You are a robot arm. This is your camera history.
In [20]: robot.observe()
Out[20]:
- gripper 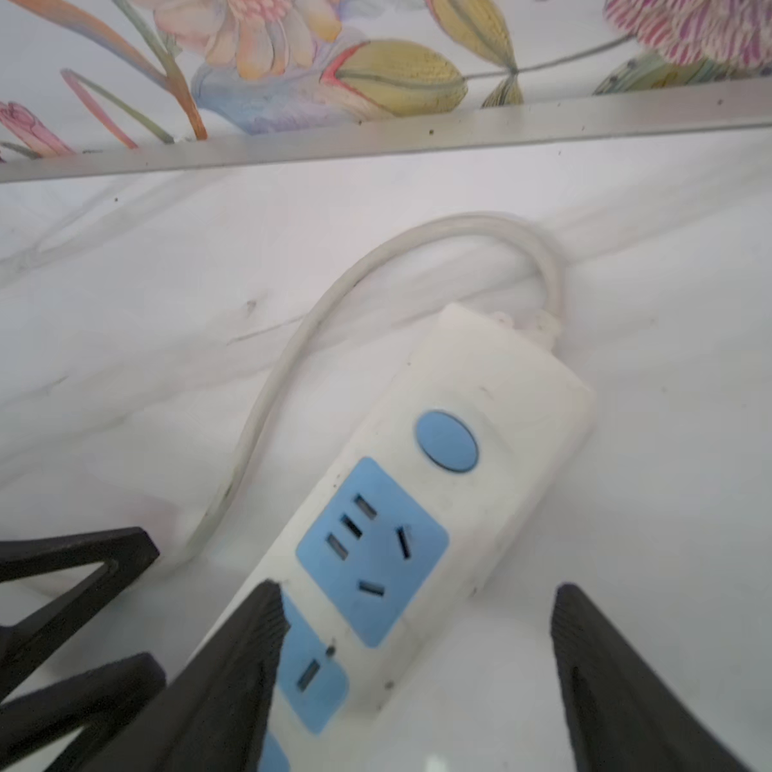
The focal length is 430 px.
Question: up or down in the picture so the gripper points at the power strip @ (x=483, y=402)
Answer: Up.

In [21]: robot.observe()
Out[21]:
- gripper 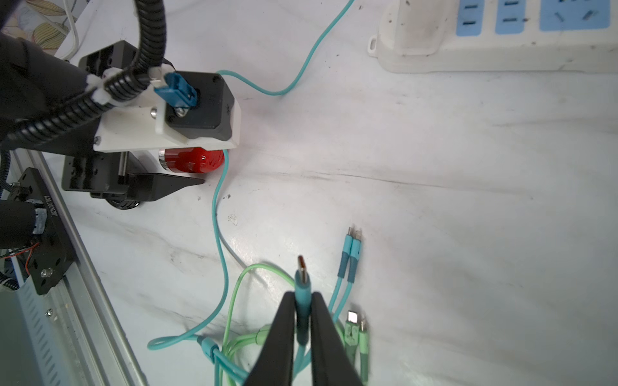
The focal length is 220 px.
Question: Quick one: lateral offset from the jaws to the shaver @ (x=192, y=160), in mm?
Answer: Left 108 millimetres.

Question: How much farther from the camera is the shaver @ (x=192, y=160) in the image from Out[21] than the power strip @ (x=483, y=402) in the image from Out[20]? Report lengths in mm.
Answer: 96 millimetres.

